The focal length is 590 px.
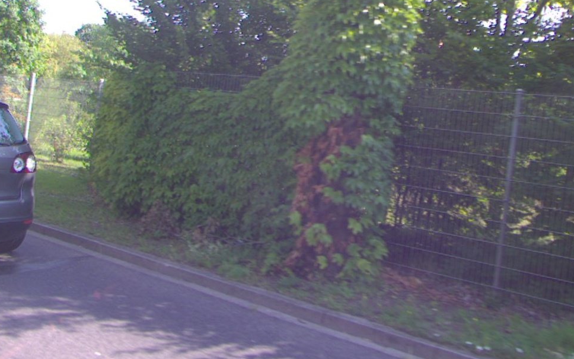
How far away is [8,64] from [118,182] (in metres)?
14.4

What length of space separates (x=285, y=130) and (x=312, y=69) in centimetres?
70

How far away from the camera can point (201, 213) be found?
8352mm

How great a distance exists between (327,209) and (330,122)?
0.83m

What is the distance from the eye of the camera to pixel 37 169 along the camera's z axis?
5279 millimetres

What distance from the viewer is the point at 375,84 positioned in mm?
5495

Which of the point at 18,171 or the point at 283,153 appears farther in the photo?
the point at 283,153

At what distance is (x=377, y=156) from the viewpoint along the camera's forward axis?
5.67 metres

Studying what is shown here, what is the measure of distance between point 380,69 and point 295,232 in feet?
5.72

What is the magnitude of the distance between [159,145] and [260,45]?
311cm

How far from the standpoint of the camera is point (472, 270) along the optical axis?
22.5ft

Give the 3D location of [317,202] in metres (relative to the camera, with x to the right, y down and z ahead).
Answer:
(0.30, 0.22, 5.79)

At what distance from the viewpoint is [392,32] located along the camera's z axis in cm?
547

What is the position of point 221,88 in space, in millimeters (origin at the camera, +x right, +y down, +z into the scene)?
(-876, -1176, 7875)

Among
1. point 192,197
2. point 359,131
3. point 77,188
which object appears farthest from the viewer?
point 77,188

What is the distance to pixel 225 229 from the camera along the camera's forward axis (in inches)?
307

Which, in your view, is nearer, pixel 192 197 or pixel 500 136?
pixel 500 136

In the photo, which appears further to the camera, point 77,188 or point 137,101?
point 77,188

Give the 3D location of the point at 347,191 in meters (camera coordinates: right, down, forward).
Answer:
(0.59, 0.11, 5.67)

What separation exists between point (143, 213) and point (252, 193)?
208 cm

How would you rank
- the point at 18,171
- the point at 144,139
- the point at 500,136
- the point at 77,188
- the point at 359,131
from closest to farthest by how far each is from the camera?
the point at 18,171 → the point at 359,131 → the point at 500,136 → the point at 144,139 → the point at 77,188

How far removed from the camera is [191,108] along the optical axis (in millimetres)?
7608

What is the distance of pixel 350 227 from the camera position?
18.2 feet
